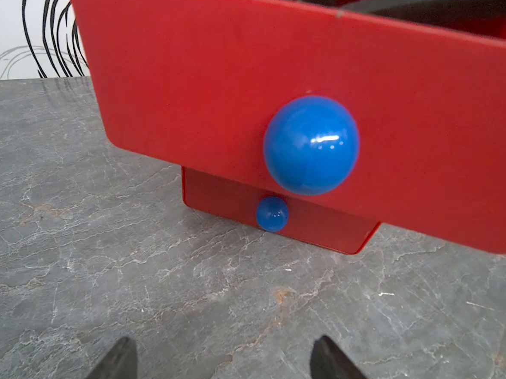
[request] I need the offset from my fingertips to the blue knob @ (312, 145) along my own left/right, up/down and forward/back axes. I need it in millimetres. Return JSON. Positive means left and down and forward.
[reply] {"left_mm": -27, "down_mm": -59, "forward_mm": 20}
